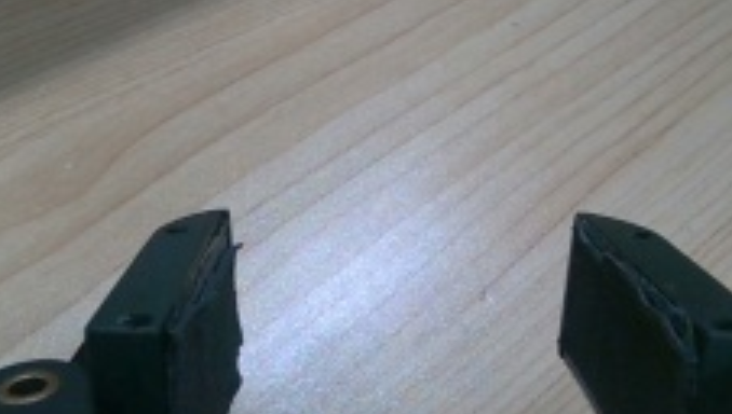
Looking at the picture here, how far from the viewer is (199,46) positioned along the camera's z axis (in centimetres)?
17.5

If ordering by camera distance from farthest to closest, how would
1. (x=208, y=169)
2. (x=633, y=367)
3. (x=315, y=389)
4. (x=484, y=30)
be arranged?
(x=484, y=30), (x=208, y=169), (x=315, y=389), (x=633, y=367)

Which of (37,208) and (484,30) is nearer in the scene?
(37,208)

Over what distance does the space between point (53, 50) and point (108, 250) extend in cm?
5.6

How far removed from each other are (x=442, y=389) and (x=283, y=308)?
0.035 meters

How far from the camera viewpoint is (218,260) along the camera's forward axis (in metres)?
0.097

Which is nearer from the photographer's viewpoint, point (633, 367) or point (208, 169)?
point (633, 367)

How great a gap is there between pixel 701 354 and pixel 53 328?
11.1 cm

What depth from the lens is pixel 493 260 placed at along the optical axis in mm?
155

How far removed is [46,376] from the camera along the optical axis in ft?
0.241

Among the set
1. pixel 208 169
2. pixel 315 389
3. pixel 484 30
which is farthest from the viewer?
pixel 484 30

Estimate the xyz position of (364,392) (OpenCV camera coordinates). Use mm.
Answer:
(0, 36, 133)

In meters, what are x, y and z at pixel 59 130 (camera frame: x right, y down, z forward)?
(-0.067, -0.016, 0.156)

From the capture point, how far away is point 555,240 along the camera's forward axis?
0.160m

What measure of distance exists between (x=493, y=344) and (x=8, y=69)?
125mm

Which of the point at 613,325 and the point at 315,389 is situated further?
the point at 315,389

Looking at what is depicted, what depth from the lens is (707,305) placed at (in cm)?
7.8

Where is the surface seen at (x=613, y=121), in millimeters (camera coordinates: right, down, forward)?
(63, -22, 184)

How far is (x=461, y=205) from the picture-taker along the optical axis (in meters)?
0.161

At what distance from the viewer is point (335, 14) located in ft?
0.618

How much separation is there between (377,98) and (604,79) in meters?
0.063

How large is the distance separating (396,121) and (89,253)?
0.077 m

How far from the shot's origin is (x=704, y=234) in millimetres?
168
